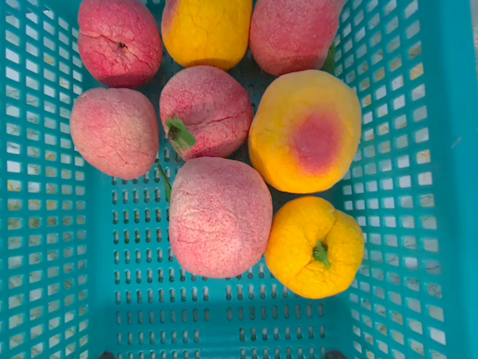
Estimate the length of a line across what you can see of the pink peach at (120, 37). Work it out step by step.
Real span: about 5.5 cm
Edges: (78, 39), (160, 37)
Span in pixels = sqrt((160 - 78)^2 + (39 - 37)^2) = 82 px
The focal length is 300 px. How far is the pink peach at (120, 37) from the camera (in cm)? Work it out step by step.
Distance = focal length * real span / span in pixels = 300 * 5.5 / 82 = 20.1 cm
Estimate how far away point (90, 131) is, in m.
0.189
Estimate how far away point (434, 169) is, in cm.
15.3
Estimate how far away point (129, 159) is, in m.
0.200
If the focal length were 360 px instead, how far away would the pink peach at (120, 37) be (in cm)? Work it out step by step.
Distance = focal length * real span / span in pixels = 360 * 5.5 / 82 = 24.1 cm
